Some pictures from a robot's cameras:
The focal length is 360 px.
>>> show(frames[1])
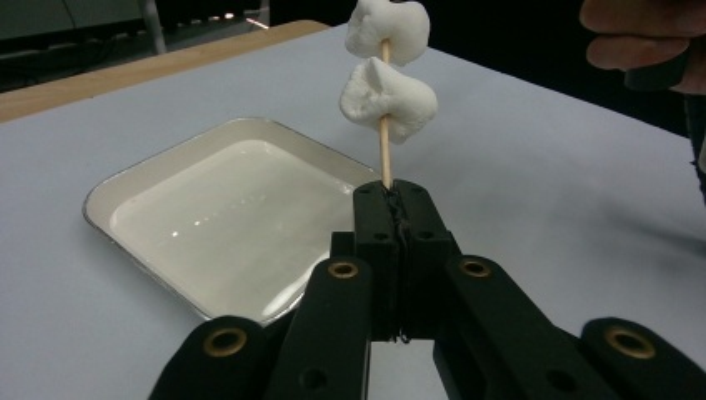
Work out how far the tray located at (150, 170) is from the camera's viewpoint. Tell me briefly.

The tray located at (150, 170) sits about 0.247m away.

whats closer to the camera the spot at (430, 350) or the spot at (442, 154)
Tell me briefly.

Pretty sure it's the spot at (430, 350).

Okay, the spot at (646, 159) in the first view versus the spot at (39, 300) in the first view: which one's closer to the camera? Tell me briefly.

Should be the spot at (39, 300) in the first view.

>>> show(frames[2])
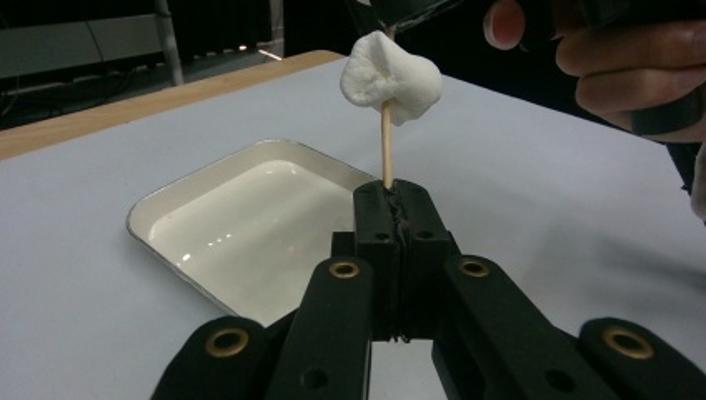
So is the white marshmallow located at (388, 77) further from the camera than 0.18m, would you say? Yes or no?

No.

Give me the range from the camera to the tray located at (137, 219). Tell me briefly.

0.231m or so.

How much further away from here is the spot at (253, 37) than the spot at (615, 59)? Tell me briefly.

The spot at (253, 37) sits 2.304m further back.

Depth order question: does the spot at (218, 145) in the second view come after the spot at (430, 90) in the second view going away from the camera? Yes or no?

Yes.

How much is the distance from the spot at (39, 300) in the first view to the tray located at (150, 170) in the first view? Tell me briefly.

Looks like 0.098m.

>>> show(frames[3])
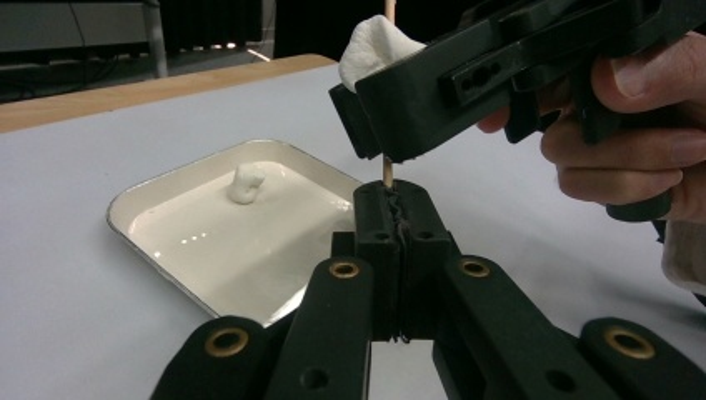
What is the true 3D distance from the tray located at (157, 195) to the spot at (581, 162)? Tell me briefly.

0.249m or so.

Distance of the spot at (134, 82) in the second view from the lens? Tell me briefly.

1.862m or so.

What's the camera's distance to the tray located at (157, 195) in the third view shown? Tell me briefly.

About 0.247m.

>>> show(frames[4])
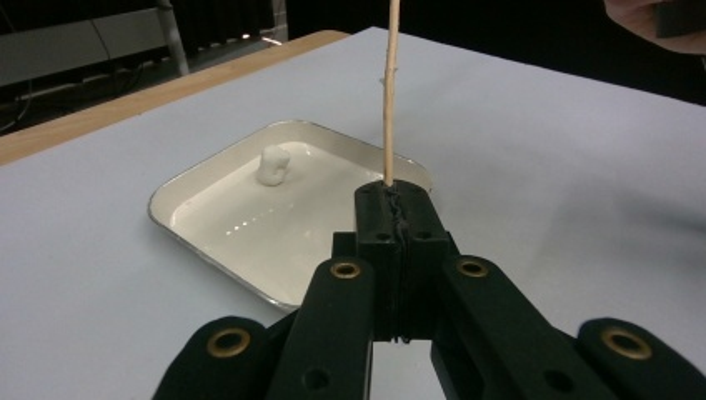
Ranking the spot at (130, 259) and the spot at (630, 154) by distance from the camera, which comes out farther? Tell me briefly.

My answer is the spot at (630, 154).

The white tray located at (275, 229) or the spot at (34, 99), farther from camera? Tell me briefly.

The spot at (34, 99) is further.

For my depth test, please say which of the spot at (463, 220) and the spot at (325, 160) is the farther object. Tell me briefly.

The spot at (325, 160) is farther.

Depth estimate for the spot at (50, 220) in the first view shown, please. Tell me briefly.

Roughly 0.222m from the viewpoint.

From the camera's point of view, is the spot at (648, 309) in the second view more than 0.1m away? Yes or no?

Yes.

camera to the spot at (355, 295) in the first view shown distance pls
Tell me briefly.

Looks like 0.064m.

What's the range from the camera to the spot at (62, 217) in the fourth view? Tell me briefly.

I'd say 0.244m.

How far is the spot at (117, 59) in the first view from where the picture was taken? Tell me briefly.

Its depth is about 1.724m.

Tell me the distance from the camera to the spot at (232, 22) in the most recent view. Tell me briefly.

Around 2.275m.

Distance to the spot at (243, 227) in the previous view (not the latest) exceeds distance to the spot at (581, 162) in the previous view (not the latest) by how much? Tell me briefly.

Something like 0.099m.

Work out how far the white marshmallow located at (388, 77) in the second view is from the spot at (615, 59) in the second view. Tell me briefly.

Somewhere around 0.124m.

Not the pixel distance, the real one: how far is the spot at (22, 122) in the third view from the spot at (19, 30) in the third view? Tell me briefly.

Roughly 1.367m.

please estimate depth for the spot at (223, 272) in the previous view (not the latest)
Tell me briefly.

About 0.216m.

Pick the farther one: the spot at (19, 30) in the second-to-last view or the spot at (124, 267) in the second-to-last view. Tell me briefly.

The spot at (19, 30) in the second-to-last view is farther.

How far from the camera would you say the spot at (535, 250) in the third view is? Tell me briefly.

It's roughly 0.291m from the lens.

